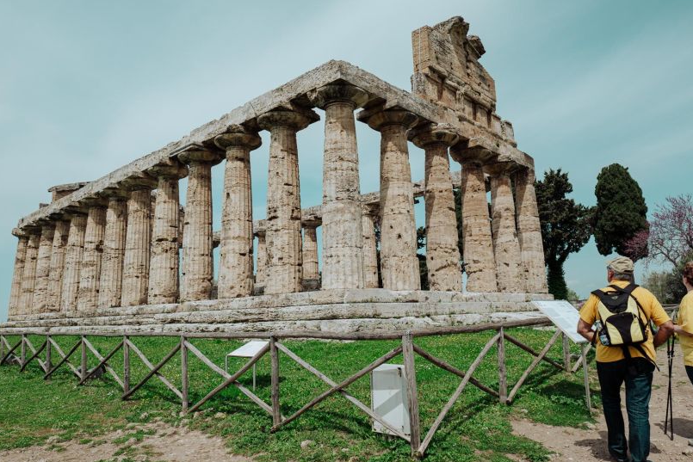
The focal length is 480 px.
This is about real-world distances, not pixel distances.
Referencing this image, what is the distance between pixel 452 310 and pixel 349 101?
7315 millimetres

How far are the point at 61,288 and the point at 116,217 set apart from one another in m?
7.72

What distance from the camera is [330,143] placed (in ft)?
49.9

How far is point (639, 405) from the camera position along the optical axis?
4.67 m

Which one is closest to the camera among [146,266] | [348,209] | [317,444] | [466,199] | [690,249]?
[317,444]

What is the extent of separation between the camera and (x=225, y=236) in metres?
18.3

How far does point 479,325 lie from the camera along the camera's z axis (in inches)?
270

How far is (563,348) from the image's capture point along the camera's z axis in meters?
8.64

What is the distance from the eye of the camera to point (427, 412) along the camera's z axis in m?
6.45

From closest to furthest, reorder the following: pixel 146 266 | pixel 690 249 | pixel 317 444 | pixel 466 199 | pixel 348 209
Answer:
pixel 317 444
pixel 348 209
pixel 466 199
pixel 146 266
pixel 690 249

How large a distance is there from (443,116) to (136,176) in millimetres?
14355

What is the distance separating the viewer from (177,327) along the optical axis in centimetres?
1722

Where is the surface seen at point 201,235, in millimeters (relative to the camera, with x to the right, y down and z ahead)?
(-5840, 158, 19705)

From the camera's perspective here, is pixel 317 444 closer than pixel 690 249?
Yes

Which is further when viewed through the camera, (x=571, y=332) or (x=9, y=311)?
(x=9, y=311)

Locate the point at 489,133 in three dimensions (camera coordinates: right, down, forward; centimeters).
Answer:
(635, -432, 2096)

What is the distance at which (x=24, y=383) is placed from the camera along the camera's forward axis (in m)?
12.0

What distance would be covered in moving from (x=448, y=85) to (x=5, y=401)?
1685 centimetres

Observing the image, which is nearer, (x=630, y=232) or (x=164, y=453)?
(x=164, y=453)

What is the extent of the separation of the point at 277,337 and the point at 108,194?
71.7ft

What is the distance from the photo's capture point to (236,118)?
59.3 feet

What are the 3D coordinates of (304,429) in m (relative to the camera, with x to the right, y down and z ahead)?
(-0.54, 2.59, 6.37)

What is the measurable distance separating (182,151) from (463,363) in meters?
15.3
